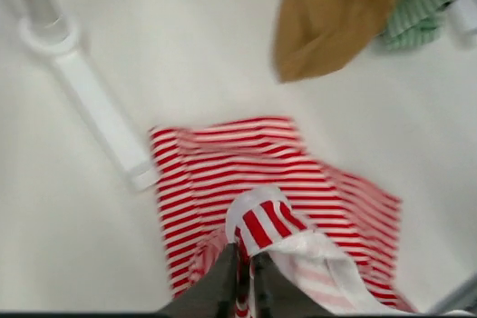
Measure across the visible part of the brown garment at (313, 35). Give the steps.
Actual size ~ 12.3 cm
Edge pixels: (276, 35), (376, 35)
Size in the image = 376 - 276 = 100 px
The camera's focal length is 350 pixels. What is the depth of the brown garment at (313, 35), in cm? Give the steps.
Depth = focal length * actual size / size in the image = 350 * 12.3 / 100 = 43.0 cm
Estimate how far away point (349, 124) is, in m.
0.421
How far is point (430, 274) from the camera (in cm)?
39.6
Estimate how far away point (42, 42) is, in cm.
34.1
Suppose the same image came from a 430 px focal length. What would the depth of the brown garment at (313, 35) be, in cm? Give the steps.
Depth = focal length * actual size / size in the image = 430 * 12.3 / 100 = 52.9 cm
